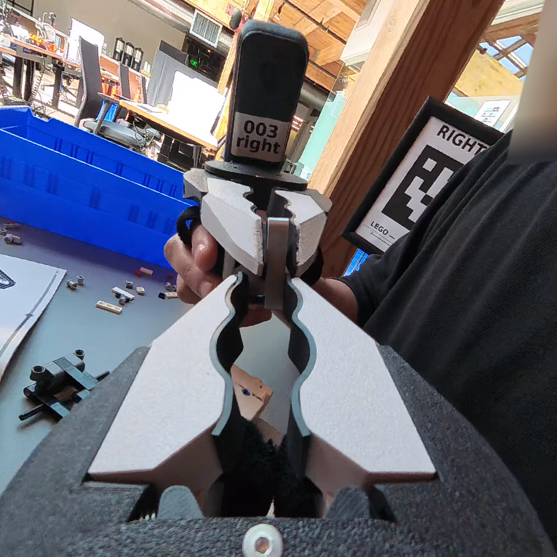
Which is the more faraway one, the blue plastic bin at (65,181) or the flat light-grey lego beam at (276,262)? blue plastic bin
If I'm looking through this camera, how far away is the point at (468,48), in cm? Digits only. 82.4
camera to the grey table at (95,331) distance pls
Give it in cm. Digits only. 30.3
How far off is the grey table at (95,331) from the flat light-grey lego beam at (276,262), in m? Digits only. 0.252
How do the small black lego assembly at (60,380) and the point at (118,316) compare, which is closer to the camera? small black lego assembly at (60,380)
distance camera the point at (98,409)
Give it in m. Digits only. 0.072
